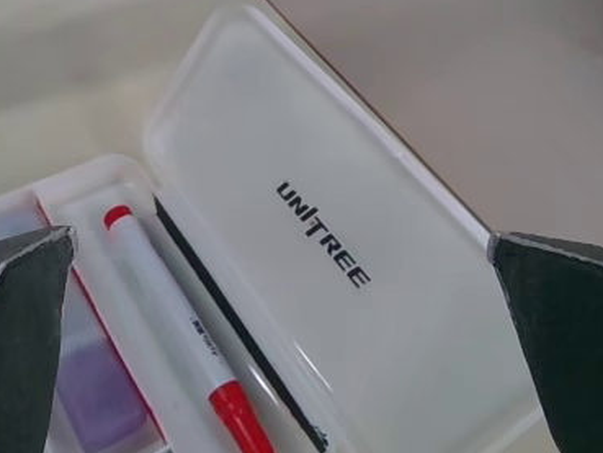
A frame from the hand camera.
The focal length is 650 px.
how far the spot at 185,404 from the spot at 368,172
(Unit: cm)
10.8
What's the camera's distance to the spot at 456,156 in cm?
34.0
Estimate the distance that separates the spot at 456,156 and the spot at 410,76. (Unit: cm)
6.2
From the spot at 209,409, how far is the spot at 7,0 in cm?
28.6
